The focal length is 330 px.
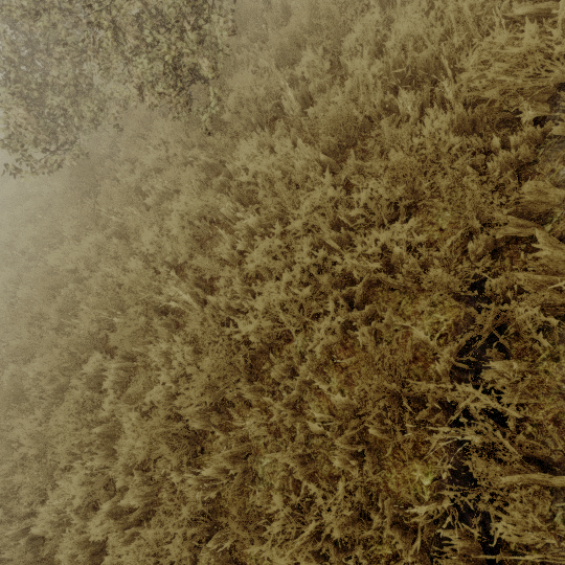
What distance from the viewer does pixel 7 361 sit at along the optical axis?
6.20m

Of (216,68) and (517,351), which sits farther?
(216,68)

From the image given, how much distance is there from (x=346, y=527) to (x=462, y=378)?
142 centimetres

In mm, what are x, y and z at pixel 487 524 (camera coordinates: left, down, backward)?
(-1368, 1629, -2208)

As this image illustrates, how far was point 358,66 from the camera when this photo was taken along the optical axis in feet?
11.6

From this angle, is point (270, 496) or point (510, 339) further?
point (270, 496)

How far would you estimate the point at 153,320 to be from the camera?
4643 mm

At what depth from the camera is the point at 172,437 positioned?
356cm

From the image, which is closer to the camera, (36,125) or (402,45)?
(402,45)

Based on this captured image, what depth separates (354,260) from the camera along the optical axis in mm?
2800

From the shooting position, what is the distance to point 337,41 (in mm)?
4519

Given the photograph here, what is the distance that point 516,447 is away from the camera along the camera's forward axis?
2074mm

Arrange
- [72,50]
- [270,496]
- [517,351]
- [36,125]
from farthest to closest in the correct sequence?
1. [36,125]
2. [72,50]
3. [270,496]
4. [517,351]

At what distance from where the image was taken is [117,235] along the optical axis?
616cm

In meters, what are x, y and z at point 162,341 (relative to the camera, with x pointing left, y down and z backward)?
(1.49, 0.74, -4.06)

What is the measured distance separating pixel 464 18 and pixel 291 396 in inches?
150

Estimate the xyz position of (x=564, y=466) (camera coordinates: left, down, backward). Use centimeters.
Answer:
(-169, 111, -201)

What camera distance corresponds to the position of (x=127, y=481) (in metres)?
3.80

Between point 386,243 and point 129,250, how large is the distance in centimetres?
405

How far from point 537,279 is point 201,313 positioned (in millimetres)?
3053

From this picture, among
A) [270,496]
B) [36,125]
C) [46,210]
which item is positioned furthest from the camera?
[46,210]

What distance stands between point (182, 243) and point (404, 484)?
3500 mm

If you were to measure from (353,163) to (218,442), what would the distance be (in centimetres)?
312
